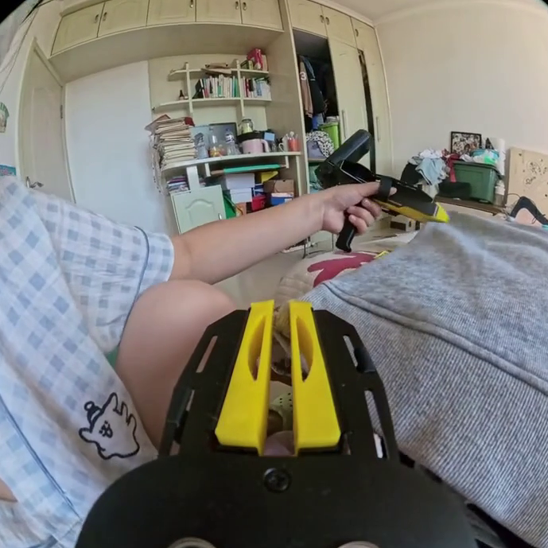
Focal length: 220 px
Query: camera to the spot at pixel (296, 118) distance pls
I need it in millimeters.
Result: 1919 millimeters
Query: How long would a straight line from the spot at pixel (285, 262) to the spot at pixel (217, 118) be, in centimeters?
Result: 172.3 centimeters
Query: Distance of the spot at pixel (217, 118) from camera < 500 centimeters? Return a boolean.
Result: true
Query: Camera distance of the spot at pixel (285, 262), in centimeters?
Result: 188.5 centimeters
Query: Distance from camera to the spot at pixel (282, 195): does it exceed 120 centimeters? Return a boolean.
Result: true
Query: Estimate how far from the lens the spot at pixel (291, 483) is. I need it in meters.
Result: 0.037 meters
